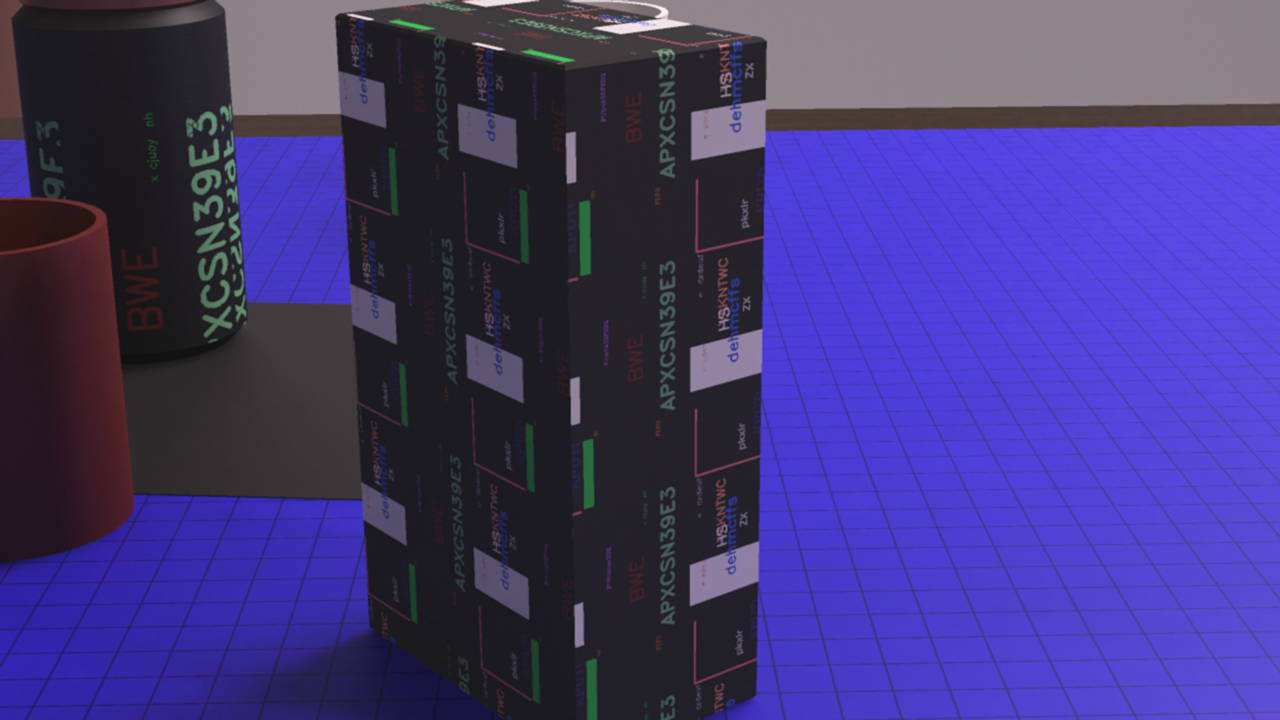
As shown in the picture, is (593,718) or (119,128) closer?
(593,718)

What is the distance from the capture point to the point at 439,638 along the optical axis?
0.497 m

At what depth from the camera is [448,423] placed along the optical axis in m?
0.471

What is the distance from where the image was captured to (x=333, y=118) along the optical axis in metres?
5.112

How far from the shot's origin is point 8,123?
5074 millimetres

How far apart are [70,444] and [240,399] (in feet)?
0.441

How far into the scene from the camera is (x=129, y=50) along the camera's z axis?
696 mm

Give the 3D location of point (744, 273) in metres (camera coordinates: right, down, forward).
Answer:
(0.024, -0.020, 0.450)

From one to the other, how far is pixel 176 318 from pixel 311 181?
0.300 m

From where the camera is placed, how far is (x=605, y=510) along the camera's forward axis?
0.441 m

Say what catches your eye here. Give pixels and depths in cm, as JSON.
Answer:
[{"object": "mug", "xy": [59, 381], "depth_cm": 56.2}]

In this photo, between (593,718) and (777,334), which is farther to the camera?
(777,334)

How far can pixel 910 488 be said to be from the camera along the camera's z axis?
2.034 feet

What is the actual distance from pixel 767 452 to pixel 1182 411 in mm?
155

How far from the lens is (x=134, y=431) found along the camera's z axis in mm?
671

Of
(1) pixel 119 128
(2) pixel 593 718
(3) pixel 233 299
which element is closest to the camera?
(2) pixel 593 718

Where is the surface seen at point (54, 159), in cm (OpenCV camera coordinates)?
(-21.6, -7.4, 71.3)

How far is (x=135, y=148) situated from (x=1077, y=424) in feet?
1.162
